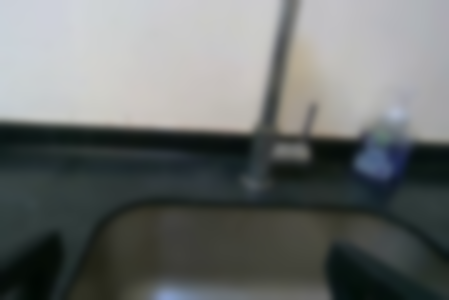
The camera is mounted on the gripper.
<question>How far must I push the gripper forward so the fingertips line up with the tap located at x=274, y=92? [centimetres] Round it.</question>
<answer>30 centimetres more.</answer>
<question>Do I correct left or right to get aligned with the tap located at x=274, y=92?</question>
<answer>Right.</answer>
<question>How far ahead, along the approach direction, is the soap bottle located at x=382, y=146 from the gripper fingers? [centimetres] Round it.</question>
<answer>Estimated 32 centimetres.</answer>
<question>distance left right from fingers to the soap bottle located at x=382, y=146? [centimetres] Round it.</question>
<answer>My estimate is 29 centimetres to the right.</answer>
